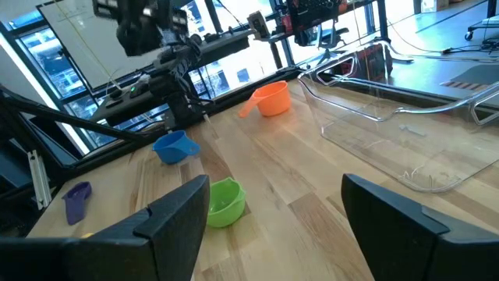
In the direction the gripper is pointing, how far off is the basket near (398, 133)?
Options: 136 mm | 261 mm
261 mm
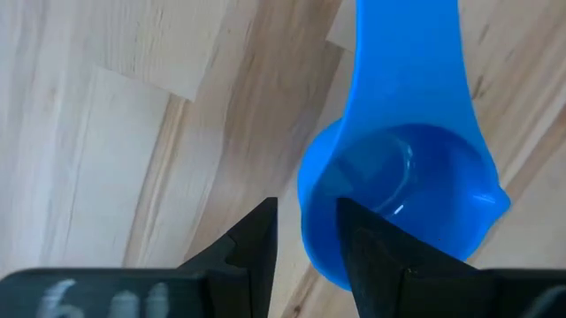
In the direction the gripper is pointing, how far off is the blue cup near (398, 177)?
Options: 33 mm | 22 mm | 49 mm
33 mm
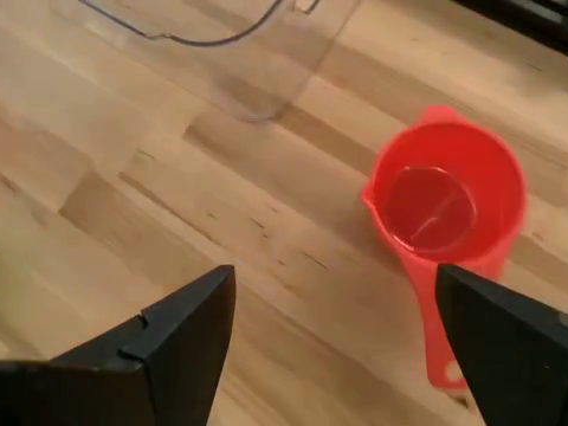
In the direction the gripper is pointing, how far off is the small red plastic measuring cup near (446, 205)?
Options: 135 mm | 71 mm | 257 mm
135 mm
